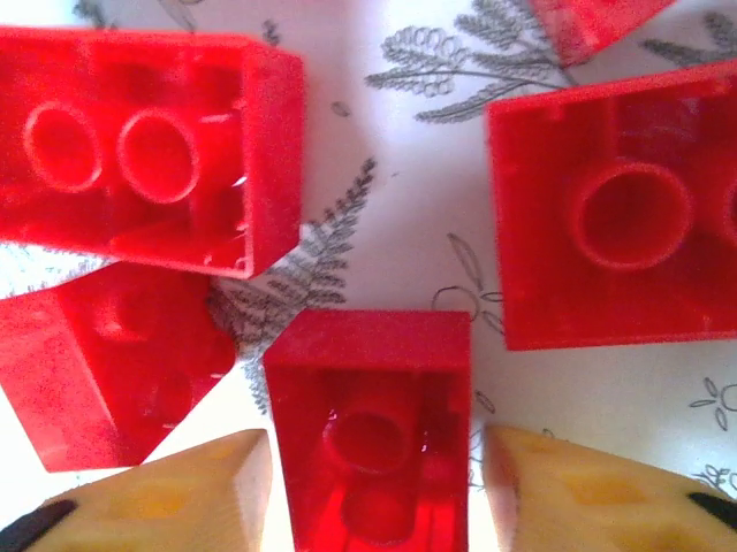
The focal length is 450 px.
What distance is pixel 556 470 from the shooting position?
7.0cm

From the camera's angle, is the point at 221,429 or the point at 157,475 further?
the point at 221,429

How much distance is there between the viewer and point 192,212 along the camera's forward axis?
0.221 feet

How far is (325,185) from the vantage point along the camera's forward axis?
0.082 m

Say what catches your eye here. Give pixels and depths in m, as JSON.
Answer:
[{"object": "small red lego", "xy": [371, 427], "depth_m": 0.081}]

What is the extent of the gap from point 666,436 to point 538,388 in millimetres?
25

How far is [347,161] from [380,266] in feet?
0.066

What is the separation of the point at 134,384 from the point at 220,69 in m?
0.050

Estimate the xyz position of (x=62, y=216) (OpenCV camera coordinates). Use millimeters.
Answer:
(-51, -10, 73)

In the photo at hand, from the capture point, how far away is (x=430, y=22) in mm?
70

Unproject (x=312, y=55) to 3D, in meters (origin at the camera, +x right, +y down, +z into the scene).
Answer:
(-0.010, -0.037, 0.075)

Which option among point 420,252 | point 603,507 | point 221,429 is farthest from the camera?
point 221,429

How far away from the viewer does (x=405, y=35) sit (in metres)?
0.071

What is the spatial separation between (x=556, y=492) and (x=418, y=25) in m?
0.073

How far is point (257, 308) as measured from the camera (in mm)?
93

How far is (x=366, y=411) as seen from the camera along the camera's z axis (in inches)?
2.99

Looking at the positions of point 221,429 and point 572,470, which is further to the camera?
point 221,429

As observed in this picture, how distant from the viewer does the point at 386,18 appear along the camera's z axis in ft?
0.233
